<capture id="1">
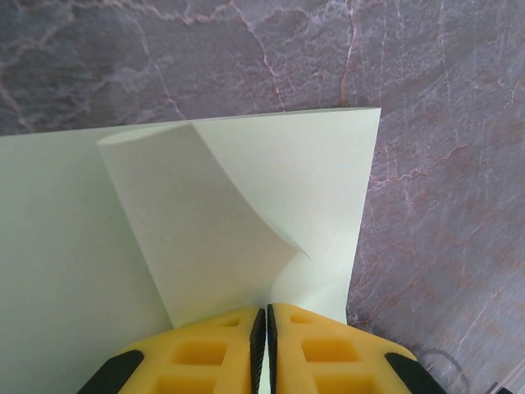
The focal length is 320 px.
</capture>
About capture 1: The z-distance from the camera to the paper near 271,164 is 0.076m.
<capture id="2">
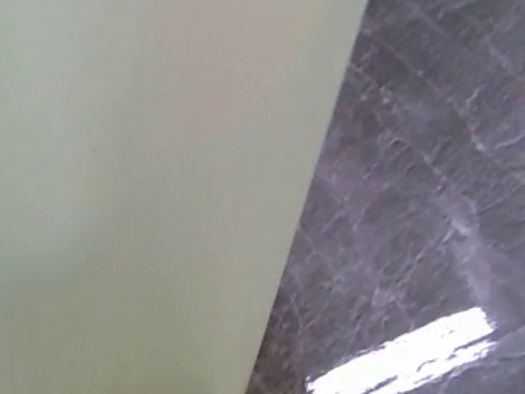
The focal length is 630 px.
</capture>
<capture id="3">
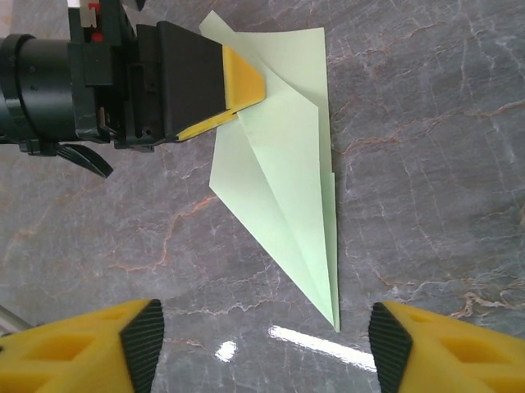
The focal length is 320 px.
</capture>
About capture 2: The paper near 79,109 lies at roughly 0.086m from the camera.
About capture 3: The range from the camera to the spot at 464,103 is 0.159m.
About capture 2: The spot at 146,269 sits 0.089m from the camera.
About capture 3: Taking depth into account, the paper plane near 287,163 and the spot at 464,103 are 0.103m apart.
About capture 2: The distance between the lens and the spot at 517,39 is 0.102m.
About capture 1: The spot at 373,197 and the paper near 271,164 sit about 0.046m from each other.
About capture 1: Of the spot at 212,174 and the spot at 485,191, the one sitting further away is the spot at 485,191.
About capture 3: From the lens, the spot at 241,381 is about 0.223m away.
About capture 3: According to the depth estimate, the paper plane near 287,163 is 0.213m from the camera.
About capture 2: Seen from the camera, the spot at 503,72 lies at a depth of 0.102m.
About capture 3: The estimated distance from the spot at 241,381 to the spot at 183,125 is 0.178m.
